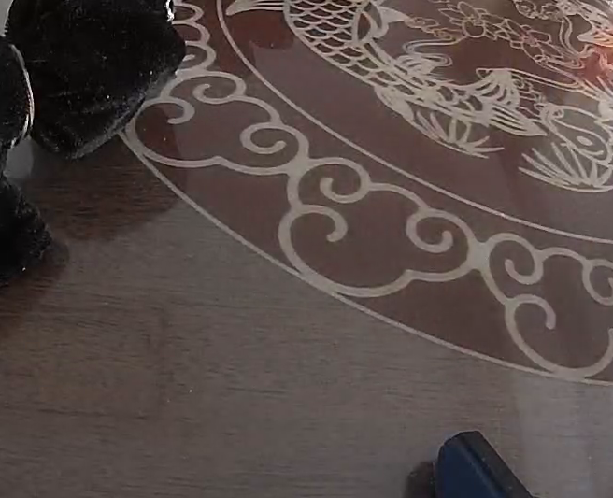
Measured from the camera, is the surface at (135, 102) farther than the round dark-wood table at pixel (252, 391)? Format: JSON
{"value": true}
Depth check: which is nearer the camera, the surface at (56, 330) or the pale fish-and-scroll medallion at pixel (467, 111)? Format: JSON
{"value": "surface at (56, 330)"}
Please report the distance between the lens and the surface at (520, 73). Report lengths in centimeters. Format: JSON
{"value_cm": 22.4}
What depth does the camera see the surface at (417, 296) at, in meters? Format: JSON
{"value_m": 0.146}
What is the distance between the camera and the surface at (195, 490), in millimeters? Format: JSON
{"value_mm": 108}
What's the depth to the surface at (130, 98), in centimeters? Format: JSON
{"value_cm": 14.2}
